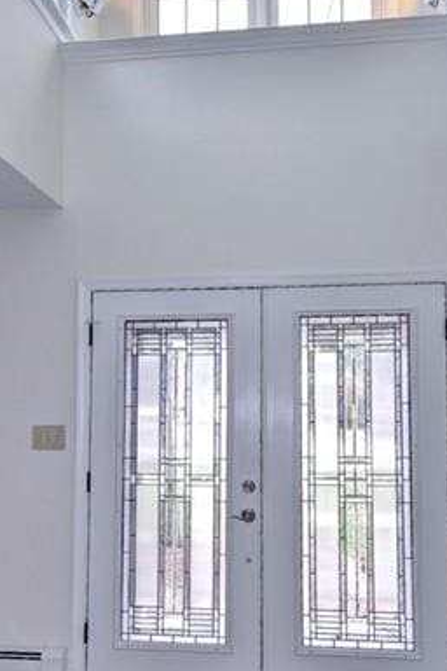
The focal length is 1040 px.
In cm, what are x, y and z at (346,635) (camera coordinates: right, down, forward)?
(56, 135, 497)

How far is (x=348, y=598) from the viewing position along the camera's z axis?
16.3 ft

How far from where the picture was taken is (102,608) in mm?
5145

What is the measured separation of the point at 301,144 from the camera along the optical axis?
16.7 ft

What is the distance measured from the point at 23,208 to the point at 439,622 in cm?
279

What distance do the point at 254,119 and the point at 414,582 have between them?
7.57ft

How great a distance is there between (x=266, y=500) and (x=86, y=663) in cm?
115

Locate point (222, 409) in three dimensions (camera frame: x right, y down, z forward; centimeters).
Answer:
(0, 35, 509)

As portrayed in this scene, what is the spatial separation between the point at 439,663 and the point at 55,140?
9.95 feet

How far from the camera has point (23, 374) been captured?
525cm

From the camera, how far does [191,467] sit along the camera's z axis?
5.11 meters

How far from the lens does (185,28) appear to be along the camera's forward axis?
5.94m

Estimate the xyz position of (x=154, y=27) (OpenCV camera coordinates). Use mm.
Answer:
(-407, -1810, 5964)

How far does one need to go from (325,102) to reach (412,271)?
0.94 m

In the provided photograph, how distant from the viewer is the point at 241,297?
5.09 m

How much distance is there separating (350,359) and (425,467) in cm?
60

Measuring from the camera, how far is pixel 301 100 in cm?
509

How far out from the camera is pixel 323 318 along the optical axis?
16.5ft
